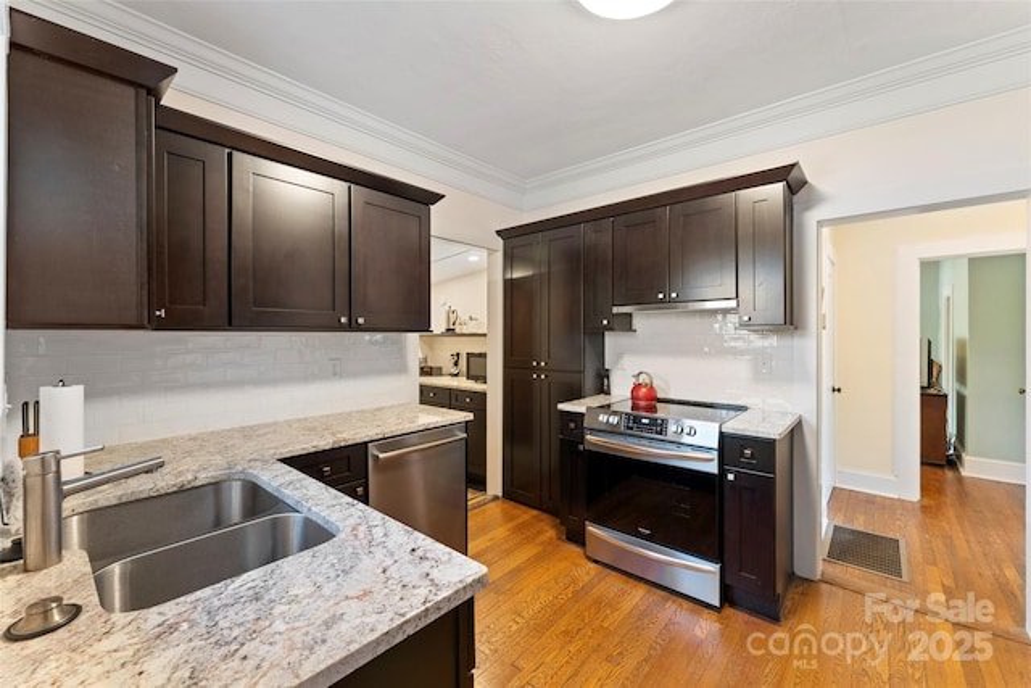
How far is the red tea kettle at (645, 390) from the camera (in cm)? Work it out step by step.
Edges: (644, 370), (644, 405)
Actual span ≈ 23.2 cm
Apparent span = 405 - 370 = 35 px
Focal length ≈ 440 px
Depth = focal length * actual span / apparent span = 440 * 23.2 / 35 = 291.7 cm
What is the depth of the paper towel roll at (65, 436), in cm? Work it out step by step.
Edges: (61, 381), (62, 479)
Actual span ≈ 32.0 cm
Apparent span = sqrt((62 - 61)^2 + (479 - 381)^2) = 98 px
Depth = focal length * actual span / apparent span = 440 * 32.0 / 98 = 143.7 cm
